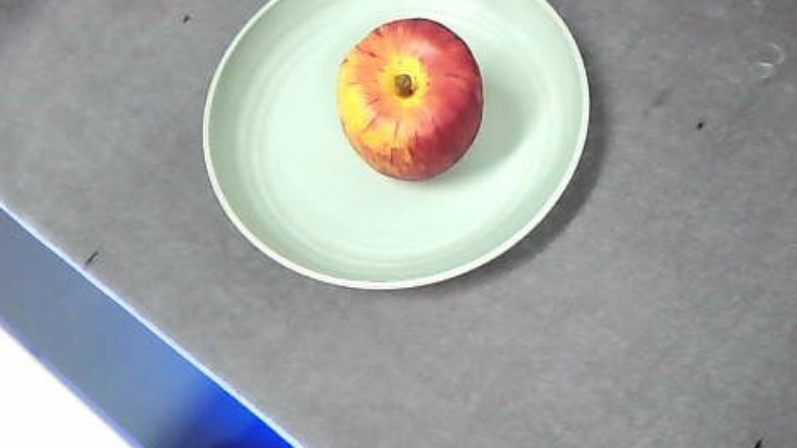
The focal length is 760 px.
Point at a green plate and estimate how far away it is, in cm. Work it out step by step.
Pixel: (349, 225)
Edges: (203, 120), (588, 120)
Span in the image = 588 - 203 = 385 px
Physical span: about 20.0 cm
Distance = focal length * physical span / span in the image = 760 * 20.0 / 385 = 39.5 cm
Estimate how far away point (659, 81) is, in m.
0.405
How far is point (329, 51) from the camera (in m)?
0.438
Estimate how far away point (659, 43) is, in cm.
41.2
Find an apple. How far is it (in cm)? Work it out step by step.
Pixel: (408, 88)
Edges: (410, 19), (410, 178)
Span in the image = 178 - 19 = 159 px
Physical span: about 7.2 cm
Distance = focal length * physical span / span in the image = 760 * 7.2 / 159 = 34.4 cm
